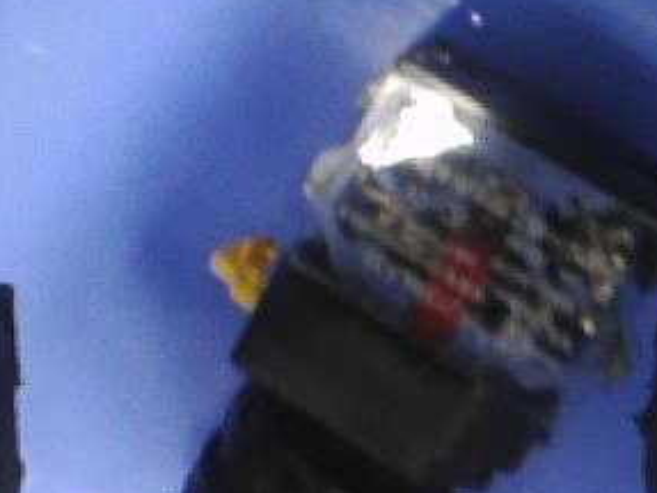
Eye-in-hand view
Of the spot at 95,267 and the button at 360,457, the one sitting further away is the spot at 95,267.
Of the spot at 559,436 and the spot at 479,65, the more remote from the camera is the spot at 559,436.
As for the spot at 351,200 and the spot at 200,354, the farther away is the spot at 200,354.
The direct distance between the button at 360,457 and the spot at 14,432 works out to 4cm.
The z-distance from the camera to the spot at 257,280 is 14cm.
